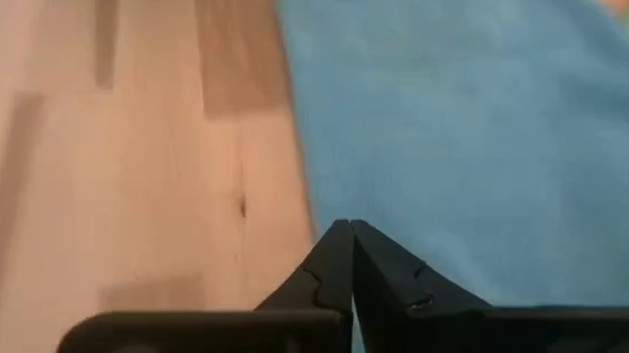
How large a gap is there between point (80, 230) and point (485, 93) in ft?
0.70

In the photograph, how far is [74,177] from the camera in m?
0.16

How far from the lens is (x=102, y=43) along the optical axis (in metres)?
0.20

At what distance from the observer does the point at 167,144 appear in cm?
17.0

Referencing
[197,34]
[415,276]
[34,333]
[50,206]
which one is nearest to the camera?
[415,276]

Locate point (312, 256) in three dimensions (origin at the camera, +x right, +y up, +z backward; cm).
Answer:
(0.0, -1.7, -7.9)

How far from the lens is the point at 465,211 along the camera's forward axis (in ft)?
0.56

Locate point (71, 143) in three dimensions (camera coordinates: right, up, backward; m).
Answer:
(-0.110, 0.015, -0.165)

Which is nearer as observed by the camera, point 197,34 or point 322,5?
point 197,34

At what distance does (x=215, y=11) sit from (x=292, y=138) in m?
0.10

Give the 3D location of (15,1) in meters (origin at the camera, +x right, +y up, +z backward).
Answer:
(-0.168, 0.098, -0.202)

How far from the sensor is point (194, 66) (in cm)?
19.4

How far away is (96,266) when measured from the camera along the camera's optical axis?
0.465ft

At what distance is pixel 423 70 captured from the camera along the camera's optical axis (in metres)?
0.21

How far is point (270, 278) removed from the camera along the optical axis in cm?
14.7

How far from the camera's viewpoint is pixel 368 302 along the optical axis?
0.274ft

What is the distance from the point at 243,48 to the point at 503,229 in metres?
0.16

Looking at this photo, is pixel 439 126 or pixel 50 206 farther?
pixel 439 126

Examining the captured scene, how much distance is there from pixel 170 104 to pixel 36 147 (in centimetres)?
6.0

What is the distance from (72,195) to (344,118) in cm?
12.8

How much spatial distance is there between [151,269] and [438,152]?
0.464 ft

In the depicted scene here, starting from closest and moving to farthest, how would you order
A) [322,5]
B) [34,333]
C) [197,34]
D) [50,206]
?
[34,333]
[50,206]
[197,34]
[322,5]

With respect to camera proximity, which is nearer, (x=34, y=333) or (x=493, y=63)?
(x=34, y=333)
